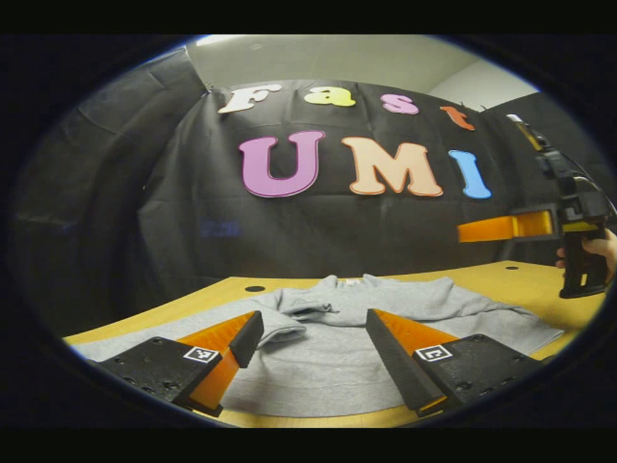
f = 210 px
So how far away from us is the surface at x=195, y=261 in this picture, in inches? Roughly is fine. I'd say 26 inches.
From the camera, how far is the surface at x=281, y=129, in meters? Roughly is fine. It's about 0.69 meters away.
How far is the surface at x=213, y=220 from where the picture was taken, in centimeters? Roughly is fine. Roughly 66 centimeters from the viewpoint.
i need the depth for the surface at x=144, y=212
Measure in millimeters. Roughly 635 millimeters.
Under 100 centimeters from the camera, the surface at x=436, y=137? yes
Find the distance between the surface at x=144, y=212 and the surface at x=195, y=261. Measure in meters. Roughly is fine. It's about 0.34 meters.
